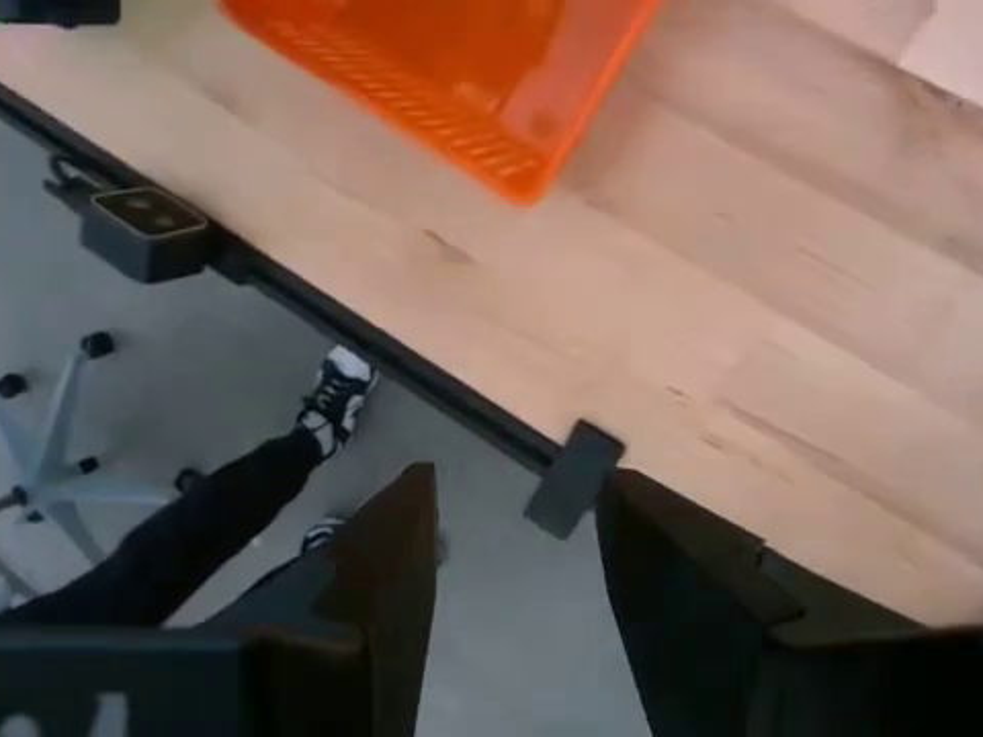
(1) Please report the distance between the fingertips and the orange basket at 488,72. Give it in cm.
Solution: About 22.4 cm straight-line.
